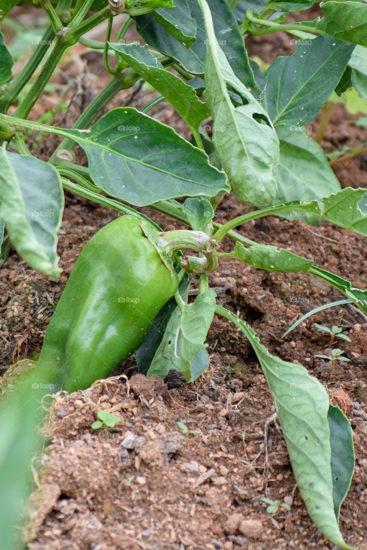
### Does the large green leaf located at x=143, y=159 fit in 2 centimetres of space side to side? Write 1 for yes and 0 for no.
0

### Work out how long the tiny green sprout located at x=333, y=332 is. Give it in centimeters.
2.5 centimetres

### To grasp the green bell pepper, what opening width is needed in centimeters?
5.3 centimetres

